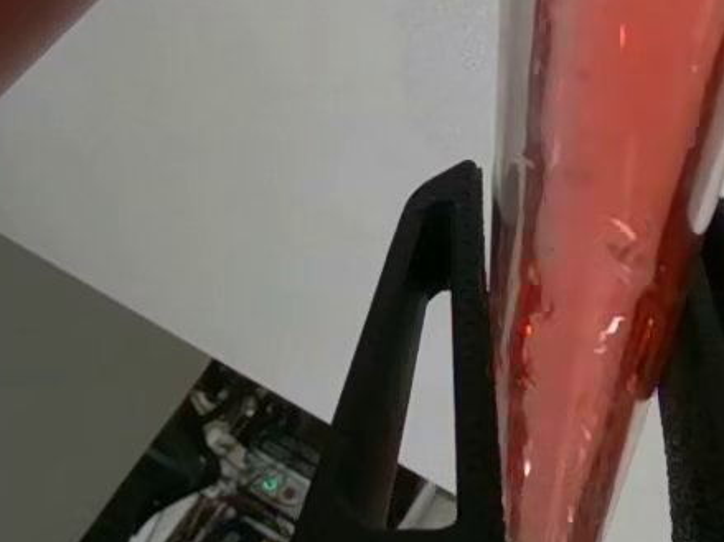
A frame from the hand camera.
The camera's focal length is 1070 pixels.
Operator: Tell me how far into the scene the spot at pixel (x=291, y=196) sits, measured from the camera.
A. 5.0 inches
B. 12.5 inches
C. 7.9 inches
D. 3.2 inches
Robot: B
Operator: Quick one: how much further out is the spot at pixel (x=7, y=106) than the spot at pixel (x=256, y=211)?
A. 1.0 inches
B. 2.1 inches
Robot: B
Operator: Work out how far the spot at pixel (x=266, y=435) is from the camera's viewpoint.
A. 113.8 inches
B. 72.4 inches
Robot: A
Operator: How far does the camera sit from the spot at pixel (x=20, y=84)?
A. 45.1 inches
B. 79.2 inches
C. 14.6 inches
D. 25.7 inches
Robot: C
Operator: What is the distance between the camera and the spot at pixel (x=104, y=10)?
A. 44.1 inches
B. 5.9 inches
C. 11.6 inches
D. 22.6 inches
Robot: C
